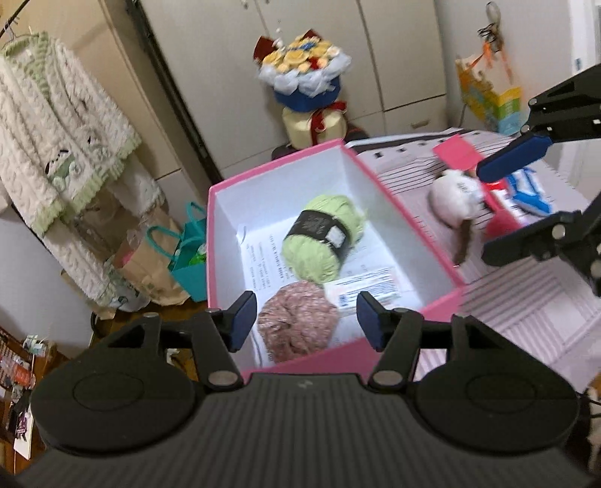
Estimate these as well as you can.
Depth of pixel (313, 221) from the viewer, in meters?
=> 0.336
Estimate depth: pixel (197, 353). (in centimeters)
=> 7.3
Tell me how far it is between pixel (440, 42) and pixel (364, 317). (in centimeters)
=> 124.9
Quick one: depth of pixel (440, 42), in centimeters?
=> 87.7
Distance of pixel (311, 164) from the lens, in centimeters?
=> 40.6
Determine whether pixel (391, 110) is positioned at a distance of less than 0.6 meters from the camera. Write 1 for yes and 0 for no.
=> 0
